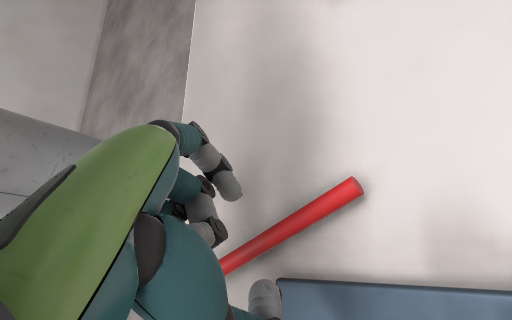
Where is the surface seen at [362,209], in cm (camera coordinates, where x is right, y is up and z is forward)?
(5.9, -2.7, 18.0)

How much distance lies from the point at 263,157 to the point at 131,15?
3.125 metres

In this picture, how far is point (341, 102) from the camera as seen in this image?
207mm

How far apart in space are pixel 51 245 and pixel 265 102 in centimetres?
19.7

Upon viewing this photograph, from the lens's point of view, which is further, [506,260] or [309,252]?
[309,252]

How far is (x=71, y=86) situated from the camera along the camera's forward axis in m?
2.966

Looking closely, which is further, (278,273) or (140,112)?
(140,112)

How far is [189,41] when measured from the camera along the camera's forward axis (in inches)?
81.84

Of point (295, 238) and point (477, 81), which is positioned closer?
point (477, 81)

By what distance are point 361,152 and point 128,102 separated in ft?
8.200

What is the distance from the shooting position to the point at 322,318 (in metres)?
0.170

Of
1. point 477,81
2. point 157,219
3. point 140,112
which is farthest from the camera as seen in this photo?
point 140,112

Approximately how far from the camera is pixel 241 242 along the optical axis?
0.230 meters

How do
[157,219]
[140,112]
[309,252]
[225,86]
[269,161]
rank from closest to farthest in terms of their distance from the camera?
[157,219]
[309,252]
[269,161]
[225,86]
[140,112]

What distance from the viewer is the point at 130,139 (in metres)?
0.116

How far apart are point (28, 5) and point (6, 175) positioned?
10.571ft

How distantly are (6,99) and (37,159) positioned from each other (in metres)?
2.760

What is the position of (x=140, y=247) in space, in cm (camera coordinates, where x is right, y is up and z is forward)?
(-3.2, -2.4, 9.0)

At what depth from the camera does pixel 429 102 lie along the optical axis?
0.172 metres

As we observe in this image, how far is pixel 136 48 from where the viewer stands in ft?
8.541

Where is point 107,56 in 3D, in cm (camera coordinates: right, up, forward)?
(-136.7, 95.3, 299.1)

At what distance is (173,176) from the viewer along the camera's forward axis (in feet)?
0.395
